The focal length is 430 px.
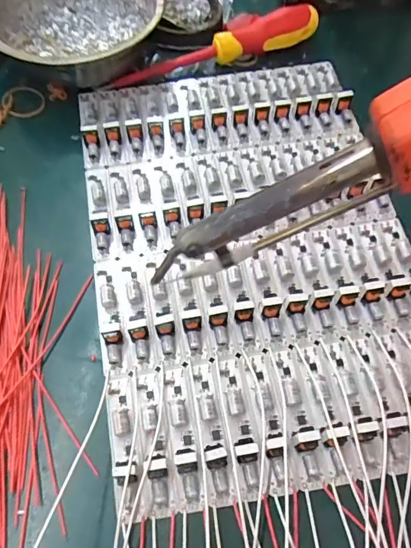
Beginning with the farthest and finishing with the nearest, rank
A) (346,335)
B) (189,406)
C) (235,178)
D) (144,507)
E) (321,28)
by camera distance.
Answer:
(321,28), (235,178), (346,335), (189,406), (144,507)

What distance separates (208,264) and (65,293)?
4.23 inches

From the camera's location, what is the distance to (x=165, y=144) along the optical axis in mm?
321

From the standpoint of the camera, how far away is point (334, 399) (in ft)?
0.737

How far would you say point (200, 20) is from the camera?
39.7 centimetres

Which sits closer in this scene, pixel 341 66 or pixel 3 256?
pixel 3 256

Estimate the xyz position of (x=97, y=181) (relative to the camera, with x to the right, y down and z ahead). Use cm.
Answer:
(-7.3, -5.9, 30.3)

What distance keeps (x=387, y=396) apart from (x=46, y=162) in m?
0.267

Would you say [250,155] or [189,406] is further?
[250,155]

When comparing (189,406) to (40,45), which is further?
(40,45)

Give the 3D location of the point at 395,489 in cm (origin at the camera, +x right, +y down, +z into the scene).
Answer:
(9.3, 10.6, 20.2)

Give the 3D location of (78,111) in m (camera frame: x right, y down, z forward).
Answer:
(-0.095, -0.117, 0.344)

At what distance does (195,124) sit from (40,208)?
0.122 metres

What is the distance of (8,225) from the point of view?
0.285m

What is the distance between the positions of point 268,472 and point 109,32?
34.2 cm

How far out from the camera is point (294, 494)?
0.653ft

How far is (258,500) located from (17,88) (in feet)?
1.103

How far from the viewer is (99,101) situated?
349 mm

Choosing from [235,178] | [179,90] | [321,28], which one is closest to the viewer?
[235,178]

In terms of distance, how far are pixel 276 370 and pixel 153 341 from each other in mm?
71

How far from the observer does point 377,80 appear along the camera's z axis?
388mm

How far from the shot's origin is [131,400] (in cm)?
22.5

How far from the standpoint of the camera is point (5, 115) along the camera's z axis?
1.111ft
